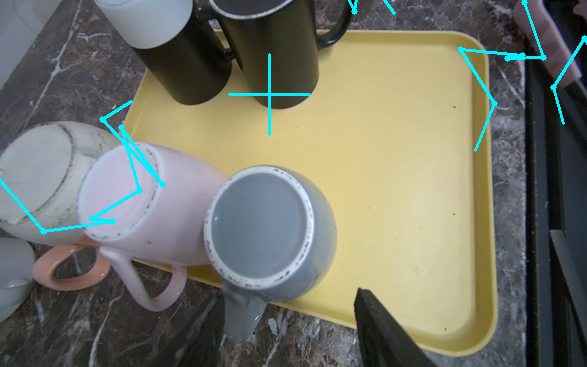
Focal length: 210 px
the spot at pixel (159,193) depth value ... 4.2 in
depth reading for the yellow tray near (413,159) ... 7.5 in
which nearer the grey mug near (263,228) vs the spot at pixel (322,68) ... the grey mug near (263,228)
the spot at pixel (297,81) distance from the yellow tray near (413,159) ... 5.1 in
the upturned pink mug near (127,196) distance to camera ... 4.2 in
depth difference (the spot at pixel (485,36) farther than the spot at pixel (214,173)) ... 2.5 in
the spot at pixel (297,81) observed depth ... 7.9 in
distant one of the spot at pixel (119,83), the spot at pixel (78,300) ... the spot at pixel (119,83)
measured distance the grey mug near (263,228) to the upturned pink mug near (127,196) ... 3.0 in
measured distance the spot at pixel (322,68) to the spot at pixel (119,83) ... 11.2 in
